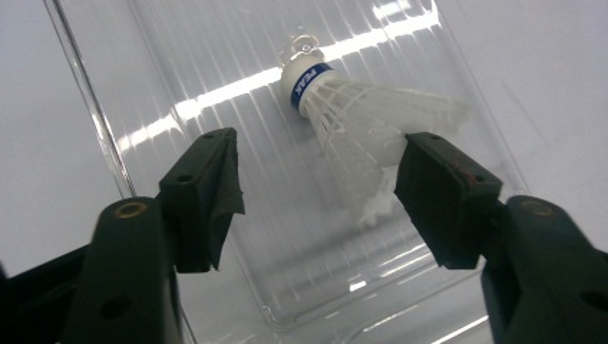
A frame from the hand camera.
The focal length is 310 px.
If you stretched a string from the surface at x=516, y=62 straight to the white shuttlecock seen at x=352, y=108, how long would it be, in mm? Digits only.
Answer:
120
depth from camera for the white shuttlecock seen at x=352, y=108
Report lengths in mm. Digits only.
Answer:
114
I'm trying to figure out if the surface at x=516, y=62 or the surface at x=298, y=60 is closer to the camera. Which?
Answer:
surface at x=298, y=60
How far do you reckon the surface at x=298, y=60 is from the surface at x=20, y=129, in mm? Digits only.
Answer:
149
